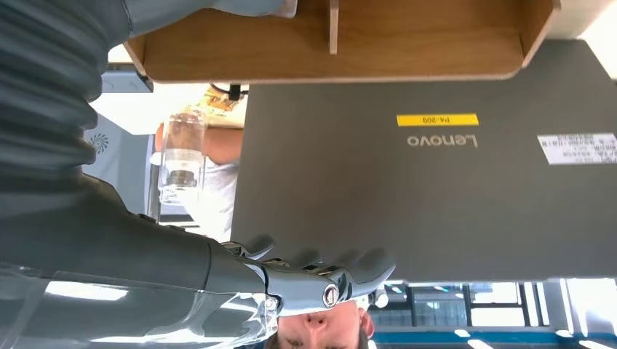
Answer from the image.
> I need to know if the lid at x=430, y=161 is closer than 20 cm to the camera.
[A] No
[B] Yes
[A]
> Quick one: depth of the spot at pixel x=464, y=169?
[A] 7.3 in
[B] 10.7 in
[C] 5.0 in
[B]
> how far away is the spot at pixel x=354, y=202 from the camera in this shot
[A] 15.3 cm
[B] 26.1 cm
[B]
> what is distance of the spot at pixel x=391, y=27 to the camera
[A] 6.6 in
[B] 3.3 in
[A]
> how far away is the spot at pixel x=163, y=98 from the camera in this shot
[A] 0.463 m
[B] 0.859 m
[A]
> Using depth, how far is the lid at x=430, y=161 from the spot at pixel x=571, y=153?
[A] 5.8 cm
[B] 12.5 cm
[B]
